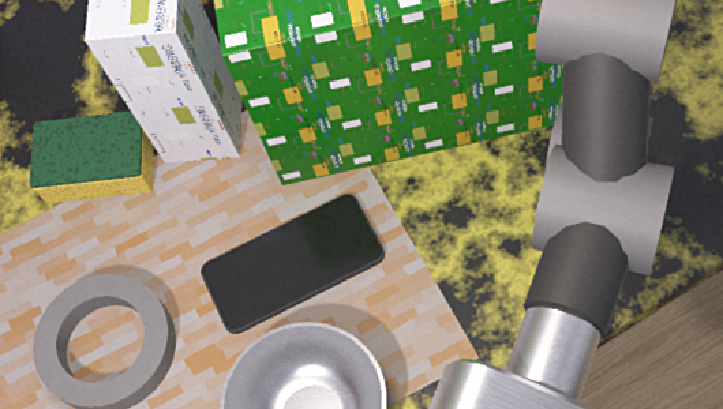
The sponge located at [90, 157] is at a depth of 98.0 centimeters.
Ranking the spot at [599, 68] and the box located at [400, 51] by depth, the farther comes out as the box located at [400, 51].
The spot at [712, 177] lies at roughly 93.4 centimeters from the camera.
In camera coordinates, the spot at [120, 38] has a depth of 83.3 centimeters.
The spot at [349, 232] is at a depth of 94.9 centimeters.
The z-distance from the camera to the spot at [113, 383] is 90.3 centimeters.
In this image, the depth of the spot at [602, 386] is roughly 149.2 centimeters.
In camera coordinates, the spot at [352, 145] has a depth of 94.3 centimeters.
